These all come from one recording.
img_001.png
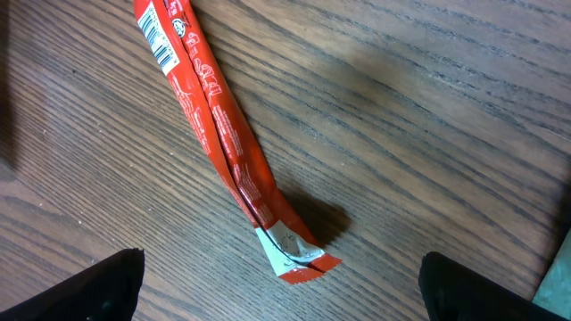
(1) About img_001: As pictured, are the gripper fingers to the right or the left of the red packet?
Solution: right
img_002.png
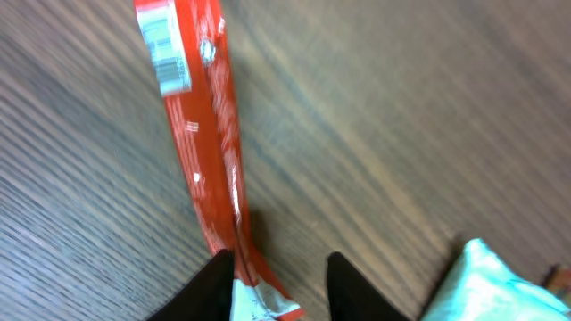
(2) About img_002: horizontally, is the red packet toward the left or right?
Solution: left
